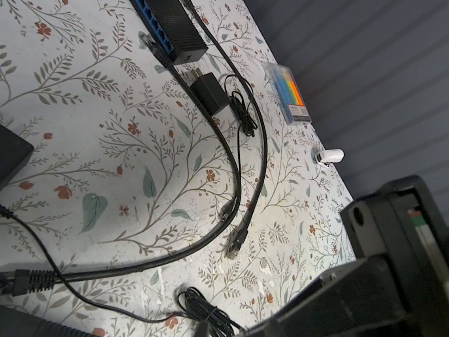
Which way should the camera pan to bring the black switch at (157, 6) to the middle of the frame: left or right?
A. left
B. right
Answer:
A
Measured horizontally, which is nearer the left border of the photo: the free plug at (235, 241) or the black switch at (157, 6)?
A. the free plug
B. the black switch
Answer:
B
